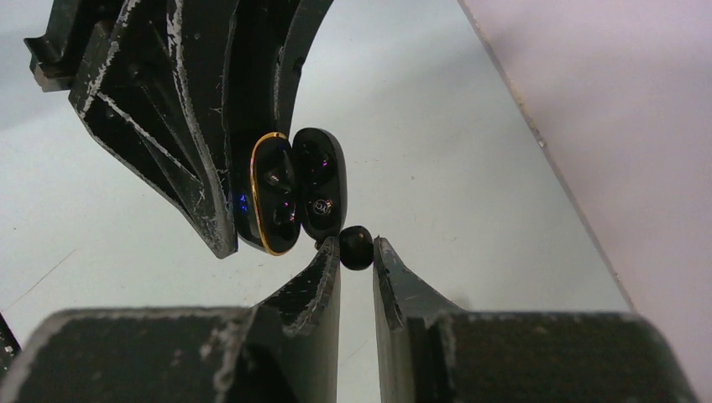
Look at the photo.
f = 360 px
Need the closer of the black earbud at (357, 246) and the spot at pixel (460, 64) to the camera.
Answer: The black earbud at (357, 246)
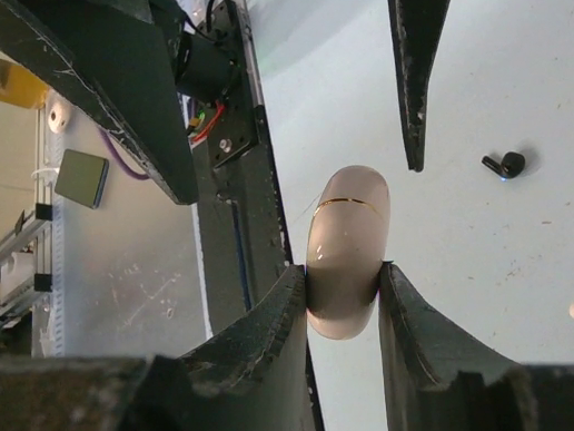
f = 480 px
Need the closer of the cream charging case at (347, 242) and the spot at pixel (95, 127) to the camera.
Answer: The cream charging case at (347, 242)
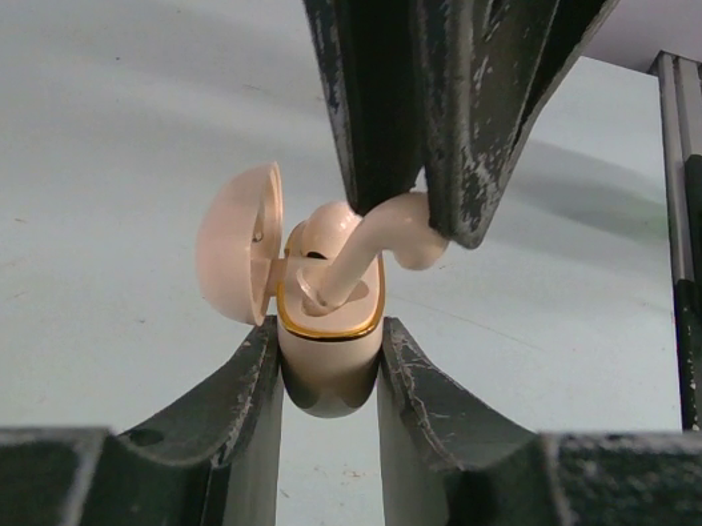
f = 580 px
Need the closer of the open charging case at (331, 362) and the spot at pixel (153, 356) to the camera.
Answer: The open charging case at (331, 362)
